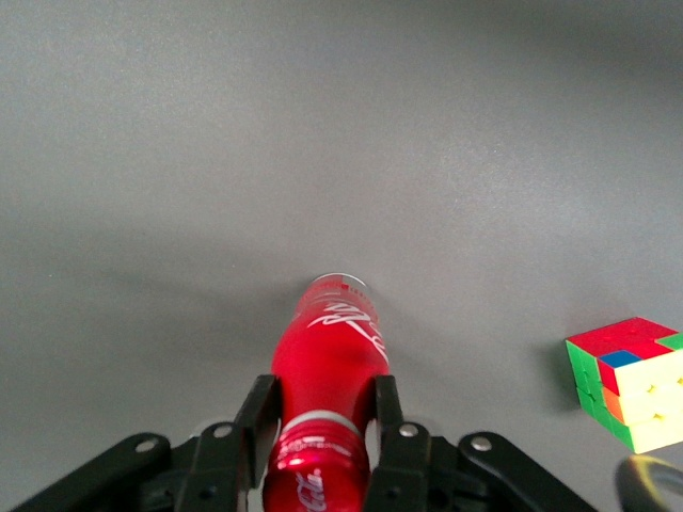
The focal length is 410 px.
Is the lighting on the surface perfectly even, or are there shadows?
Uneven, with soft shadows.
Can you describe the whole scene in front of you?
A red bottle with white lettering is between two black gripper fingers at the bottom of the view. To the right is a multicoloured puzzle cube, with part of a dark and yellowish curved object below it. Everything is set against a plain grey surface.
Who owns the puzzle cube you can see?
Can't tell from the photo.
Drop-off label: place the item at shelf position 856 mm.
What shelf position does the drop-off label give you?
The label gives a shelf position of 856 mm.
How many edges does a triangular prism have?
Nine edges.
How far from the camera would you say the bottle located at (326,400) is?
about 12.9 centimetres
